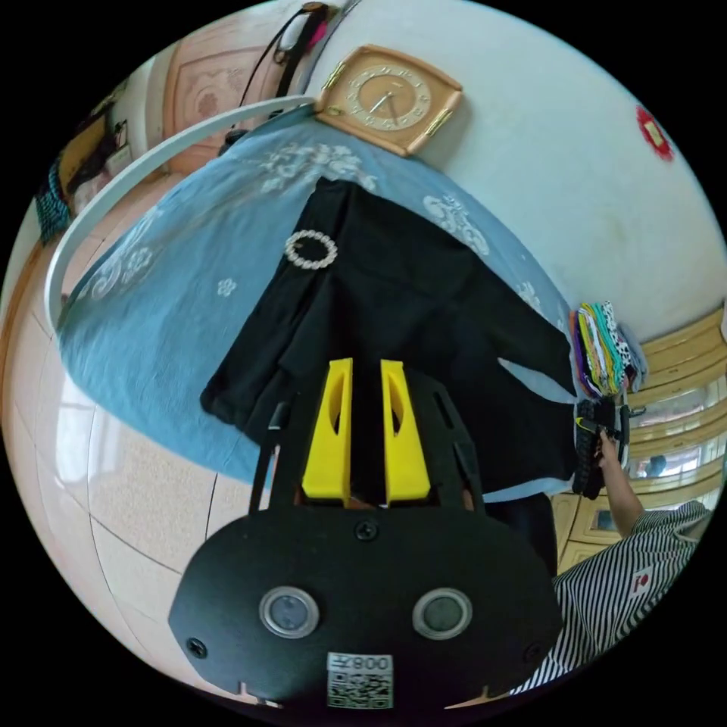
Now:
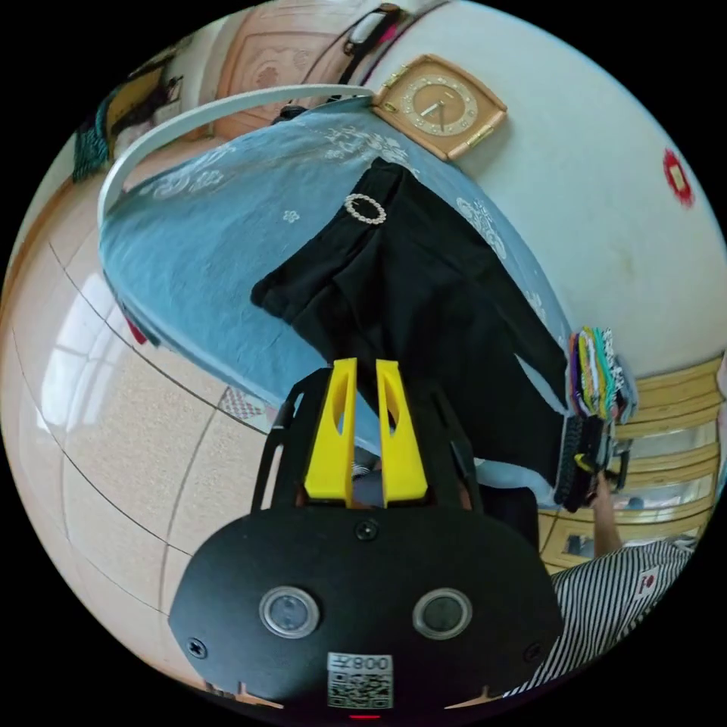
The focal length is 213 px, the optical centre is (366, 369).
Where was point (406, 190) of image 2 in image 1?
[358, 210]
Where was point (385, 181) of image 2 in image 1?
[331, 206]
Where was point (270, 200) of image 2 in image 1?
[202, 272]
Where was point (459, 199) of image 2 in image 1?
[426, 198]
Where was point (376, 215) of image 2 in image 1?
[325, 254]
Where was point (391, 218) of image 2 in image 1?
[343, 252]
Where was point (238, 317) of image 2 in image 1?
[196, 426]
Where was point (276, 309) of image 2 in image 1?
[227, 416]
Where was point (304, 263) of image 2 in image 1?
[244, 355]
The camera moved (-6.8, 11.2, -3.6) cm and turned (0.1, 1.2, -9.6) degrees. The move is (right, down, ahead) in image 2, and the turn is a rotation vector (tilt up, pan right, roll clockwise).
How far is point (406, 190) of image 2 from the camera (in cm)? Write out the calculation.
Match in image 1: (358, 210)
Lens distortion: too large to triangulate
Estimated depth ~ 40.6 cm
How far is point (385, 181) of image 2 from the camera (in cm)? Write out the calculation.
Match in image 1: (331, 206)
Lens distortion: too large to triangulate
Estimated depth ~ 38.9 cm
